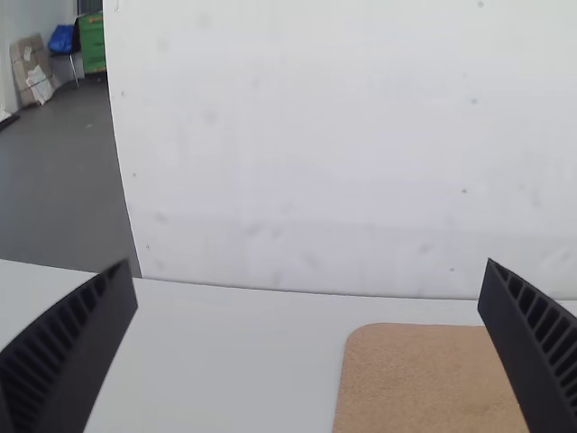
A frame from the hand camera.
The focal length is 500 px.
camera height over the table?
about 13.8 inches
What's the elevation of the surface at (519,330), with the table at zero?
about 10.7 inches
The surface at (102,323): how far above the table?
about 10.8 inches
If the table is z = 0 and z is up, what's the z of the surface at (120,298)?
about 10.6 inches
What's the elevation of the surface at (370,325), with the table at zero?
about 0.0 inches
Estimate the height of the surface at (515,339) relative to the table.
about 10.6 inches
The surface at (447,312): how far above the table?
about 0.0 inches
